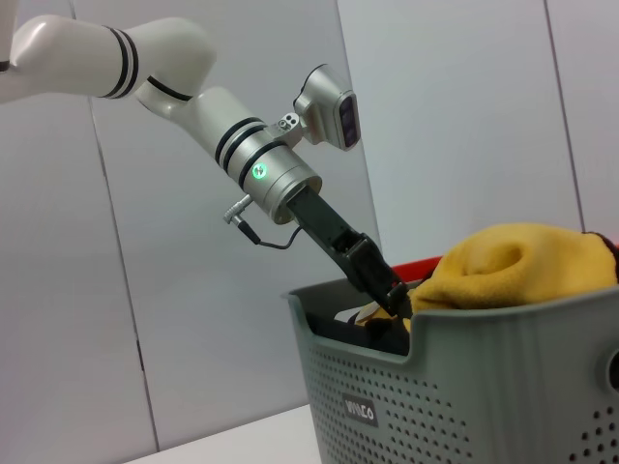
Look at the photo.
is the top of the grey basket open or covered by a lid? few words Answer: open, no lid
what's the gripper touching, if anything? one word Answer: cloth
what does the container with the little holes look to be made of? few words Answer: grey plastic
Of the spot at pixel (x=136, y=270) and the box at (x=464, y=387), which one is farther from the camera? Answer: the spot at pixel (x=136, y=270)
